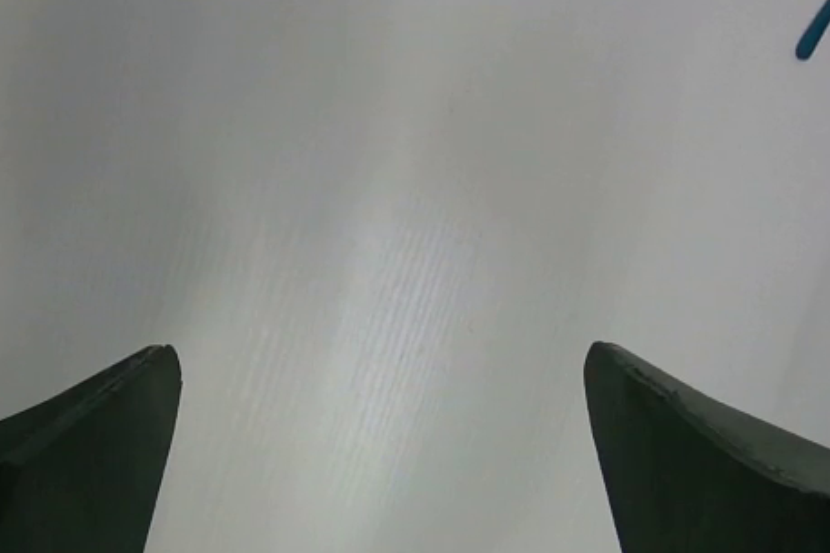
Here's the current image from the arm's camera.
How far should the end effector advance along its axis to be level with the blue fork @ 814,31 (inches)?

Ignoring sideways offset, the blue fork @ 814,31 is ahead of the fingertips along the gripper's pointing direction by 11.9 in.

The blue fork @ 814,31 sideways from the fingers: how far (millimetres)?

Taken left-right from the claw, the blue fork @ 814,31 is located 260 mm right.

